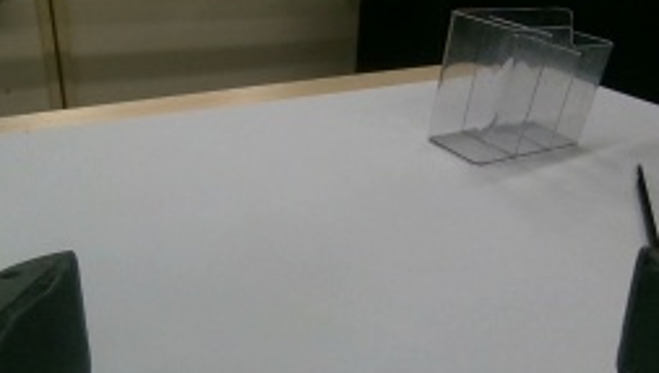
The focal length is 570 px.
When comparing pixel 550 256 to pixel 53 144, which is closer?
pixel 550 256

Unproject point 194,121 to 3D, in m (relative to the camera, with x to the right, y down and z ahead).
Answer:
(-0.107, -0.051, 0.446)

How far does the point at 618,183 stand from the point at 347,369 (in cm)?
29.8

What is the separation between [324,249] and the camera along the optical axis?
0.306 metres

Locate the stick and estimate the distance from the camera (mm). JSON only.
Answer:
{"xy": [647, 204], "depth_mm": 391}

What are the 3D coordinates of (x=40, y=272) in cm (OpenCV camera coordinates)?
(-4.3, 1.3, 8.0)

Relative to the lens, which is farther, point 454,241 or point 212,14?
point 212,14

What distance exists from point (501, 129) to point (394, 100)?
0.147m

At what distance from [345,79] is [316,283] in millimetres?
427

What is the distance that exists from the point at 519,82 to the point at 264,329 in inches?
10.65

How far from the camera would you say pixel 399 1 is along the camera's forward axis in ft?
4.714

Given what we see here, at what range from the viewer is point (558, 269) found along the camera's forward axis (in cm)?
31.5

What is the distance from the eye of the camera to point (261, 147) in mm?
417

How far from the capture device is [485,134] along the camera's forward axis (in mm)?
421

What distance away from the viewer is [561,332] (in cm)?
26.5

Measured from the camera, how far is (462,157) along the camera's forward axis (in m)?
0.440

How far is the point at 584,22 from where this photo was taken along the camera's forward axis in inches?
42.53

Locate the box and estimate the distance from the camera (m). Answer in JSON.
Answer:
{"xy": [522, 84], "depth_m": 0.414}

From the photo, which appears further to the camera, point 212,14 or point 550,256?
point 212,14
